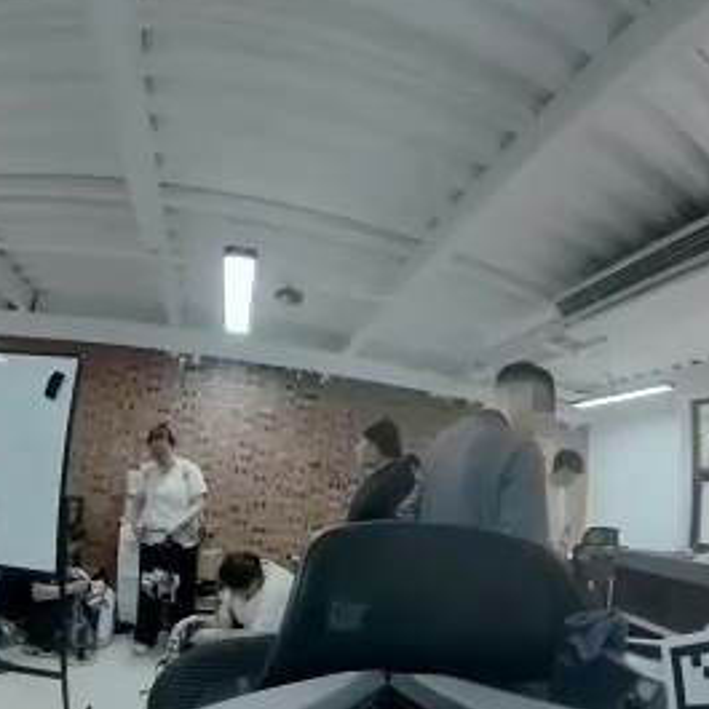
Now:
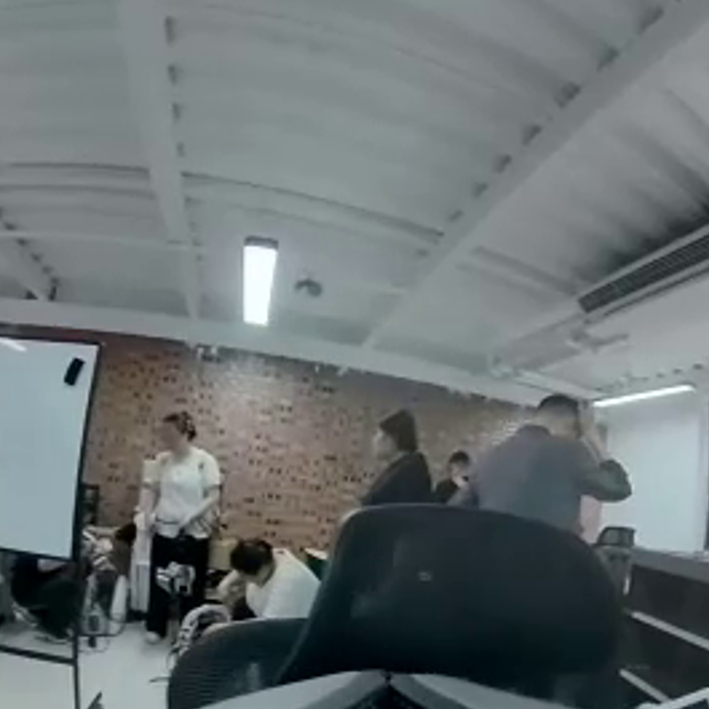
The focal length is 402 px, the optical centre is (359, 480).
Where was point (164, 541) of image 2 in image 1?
[150, 550]
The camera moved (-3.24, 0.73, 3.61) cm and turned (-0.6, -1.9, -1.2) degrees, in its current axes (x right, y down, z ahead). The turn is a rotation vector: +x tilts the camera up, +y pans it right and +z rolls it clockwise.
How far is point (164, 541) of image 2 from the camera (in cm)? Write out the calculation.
In image 1: (150, 550)
Lens distortion: too large to triangulate
Depth ≈ 293.9 cm
